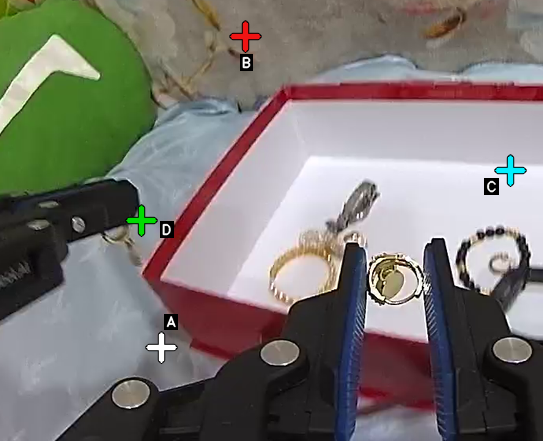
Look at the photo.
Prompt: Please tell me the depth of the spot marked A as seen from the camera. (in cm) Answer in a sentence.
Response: From the viewpoint of this photo, the spot marked A is 40.4 centimetres away.

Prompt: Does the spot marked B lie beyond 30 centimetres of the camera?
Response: yes

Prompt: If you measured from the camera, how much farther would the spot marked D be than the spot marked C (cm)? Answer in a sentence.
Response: Depth-wise, the spot marked D exceeds the spot marked C by 14.0 centimetres.

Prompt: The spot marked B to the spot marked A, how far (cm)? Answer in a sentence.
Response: The segment joining the spot marked B and the spot marked A has a length of 38.0 centimetres.

